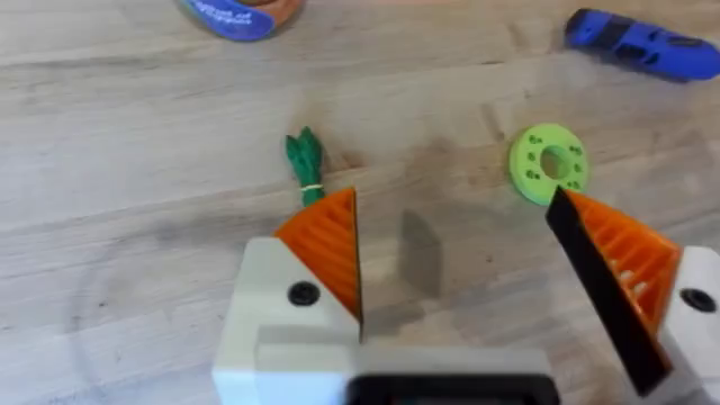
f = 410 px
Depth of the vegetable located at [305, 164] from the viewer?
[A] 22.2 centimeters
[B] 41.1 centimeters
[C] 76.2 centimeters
B
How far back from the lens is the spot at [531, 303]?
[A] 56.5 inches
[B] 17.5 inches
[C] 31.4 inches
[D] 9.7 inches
B
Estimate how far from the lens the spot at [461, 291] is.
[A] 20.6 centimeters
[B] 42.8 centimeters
B
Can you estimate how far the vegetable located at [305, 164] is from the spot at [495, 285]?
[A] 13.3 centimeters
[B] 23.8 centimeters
B
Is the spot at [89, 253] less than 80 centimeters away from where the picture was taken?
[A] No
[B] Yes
B
